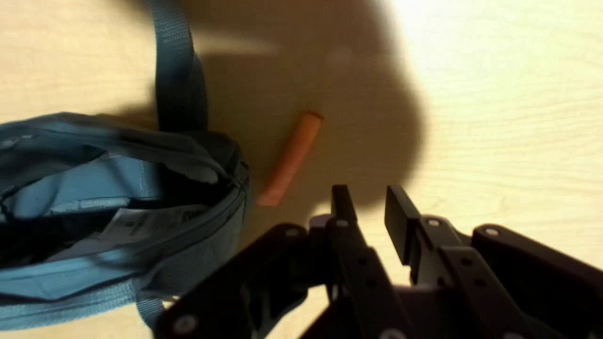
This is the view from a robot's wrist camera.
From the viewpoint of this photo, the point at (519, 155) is 13.3 inches away.
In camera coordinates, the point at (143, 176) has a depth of 11.7 inches.
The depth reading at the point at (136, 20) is 10.8 inches.
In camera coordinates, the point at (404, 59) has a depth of 11.7 inches.
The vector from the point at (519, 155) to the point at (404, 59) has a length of 6.0 inches.
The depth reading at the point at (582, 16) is 11.7 inches.
